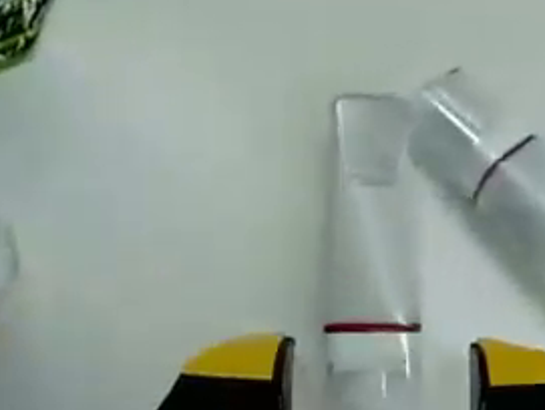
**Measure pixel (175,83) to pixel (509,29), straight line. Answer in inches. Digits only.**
6.9

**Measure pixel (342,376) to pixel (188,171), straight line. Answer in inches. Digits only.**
4.1

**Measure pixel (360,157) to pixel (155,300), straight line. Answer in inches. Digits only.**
3.6

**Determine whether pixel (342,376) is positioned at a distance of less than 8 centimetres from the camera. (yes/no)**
No

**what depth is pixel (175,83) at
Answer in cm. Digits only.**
19.9

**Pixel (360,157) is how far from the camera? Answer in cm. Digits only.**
13.5

